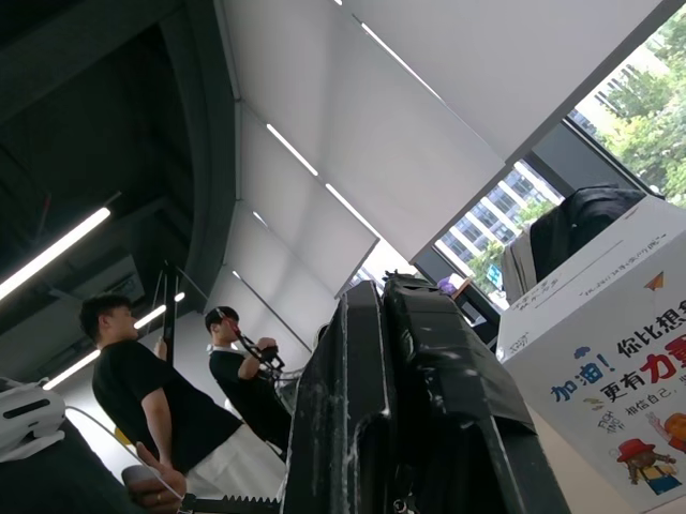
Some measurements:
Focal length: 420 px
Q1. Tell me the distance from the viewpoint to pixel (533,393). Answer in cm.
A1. 33.9 cm

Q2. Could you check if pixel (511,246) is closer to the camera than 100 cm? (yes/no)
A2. no

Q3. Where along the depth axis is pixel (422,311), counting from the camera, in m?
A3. 0.073 m

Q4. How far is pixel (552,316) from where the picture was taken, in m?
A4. 0.341 m

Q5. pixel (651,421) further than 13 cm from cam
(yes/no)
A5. yes

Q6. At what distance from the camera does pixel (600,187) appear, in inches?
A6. 42.6 in

